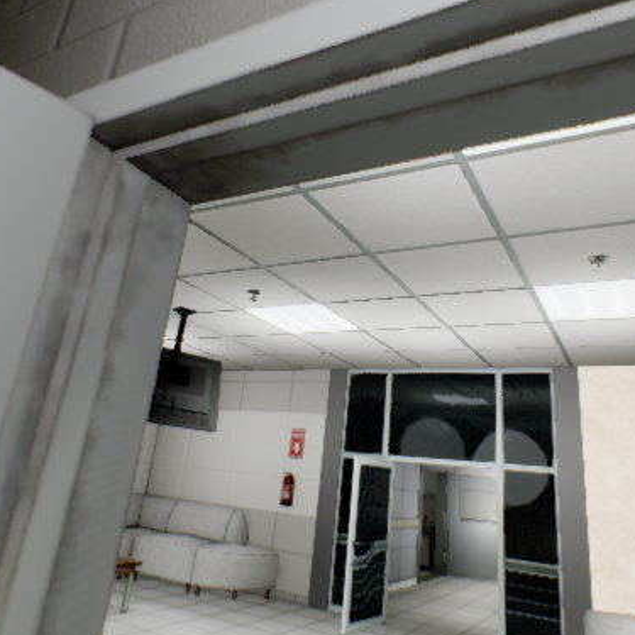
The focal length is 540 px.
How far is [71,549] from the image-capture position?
2.59ft

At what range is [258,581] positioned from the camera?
25.7ft

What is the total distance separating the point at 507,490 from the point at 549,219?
468 centimetres

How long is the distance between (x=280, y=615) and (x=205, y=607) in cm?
95

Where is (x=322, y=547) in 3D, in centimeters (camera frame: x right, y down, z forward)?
(8, 322, 791)

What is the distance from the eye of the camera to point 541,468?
680cm

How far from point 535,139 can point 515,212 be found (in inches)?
29.7

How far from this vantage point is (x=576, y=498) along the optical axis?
254 inches

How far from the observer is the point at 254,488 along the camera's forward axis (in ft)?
28.8

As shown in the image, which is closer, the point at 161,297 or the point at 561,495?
the point at 161,297

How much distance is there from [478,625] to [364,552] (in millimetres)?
2067

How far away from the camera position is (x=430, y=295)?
4897 mm

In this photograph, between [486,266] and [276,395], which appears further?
[276,395]

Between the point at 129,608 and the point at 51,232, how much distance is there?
7226 mm

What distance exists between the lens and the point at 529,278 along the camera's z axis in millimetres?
4260

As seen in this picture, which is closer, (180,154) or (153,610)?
(180,154)

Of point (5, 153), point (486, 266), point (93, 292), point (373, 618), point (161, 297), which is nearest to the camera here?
point (5, 153)

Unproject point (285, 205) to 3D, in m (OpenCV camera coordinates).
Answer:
(-0.21, -0.74, 3.52)

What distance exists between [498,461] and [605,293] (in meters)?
3.36

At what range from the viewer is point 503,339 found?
601cm

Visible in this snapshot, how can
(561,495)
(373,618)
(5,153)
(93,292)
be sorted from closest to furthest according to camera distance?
(5,153) → (93,292) → (561,495) → (373,618)

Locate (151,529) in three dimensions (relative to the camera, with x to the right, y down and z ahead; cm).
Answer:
(-270, 342, 920)

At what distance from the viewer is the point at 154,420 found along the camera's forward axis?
601cm
